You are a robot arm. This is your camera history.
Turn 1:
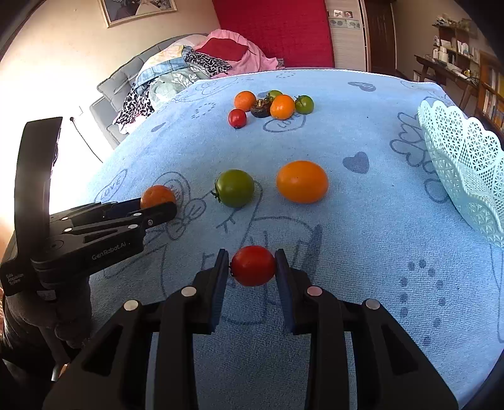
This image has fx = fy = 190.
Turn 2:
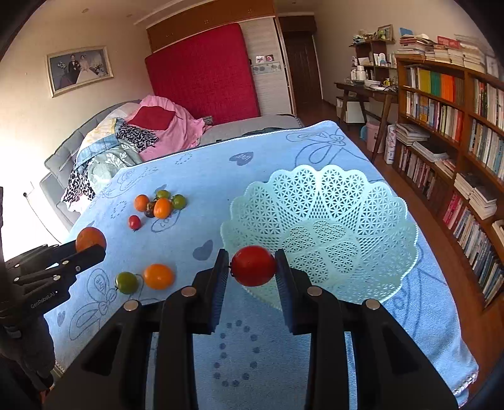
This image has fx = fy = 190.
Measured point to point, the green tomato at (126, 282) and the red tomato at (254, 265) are twenty-three centimetres apart.
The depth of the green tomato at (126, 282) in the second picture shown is twenty-two centimetres.
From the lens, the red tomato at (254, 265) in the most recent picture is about eleven centimetres away.
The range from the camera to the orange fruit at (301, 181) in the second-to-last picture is fifteen centimetres.
